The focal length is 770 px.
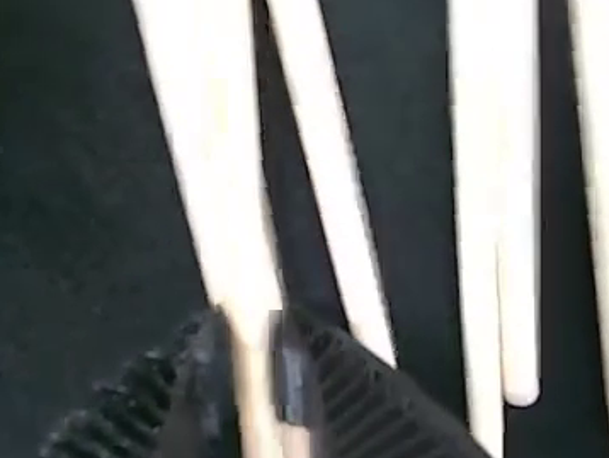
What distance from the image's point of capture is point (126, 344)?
12.0 centimetres

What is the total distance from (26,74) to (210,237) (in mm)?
35

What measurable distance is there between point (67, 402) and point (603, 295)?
8.9cm

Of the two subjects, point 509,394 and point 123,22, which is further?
point 509,394

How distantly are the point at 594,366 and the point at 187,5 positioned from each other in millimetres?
89

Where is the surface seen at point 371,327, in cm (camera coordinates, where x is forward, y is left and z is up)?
(12.5, -1.1, -1.6)

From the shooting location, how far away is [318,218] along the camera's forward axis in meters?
0.12

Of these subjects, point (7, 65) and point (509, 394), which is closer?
point (7, 65)

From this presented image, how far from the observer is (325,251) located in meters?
0.12

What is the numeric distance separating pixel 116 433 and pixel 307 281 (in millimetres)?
38

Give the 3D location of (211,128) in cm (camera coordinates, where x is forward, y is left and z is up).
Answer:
(11.3, 1.4, 1.5)

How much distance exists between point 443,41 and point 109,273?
61mm

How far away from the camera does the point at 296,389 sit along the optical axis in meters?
0.11

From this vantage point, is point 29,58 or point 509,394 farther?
point 509,394

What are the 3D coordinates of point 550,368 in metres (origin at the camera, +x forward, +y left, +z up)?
(0.132, -0.042, -0.024)

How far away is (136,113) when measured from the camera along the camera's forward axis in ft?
0.37

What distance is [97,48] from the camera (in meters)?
0.11

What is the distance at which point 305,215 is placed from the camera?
119 millimetres

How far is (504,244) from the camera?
124 millimetres

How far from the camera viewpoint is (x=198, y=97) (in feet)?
0.37

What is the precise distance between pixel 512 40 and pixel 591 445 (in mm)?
72
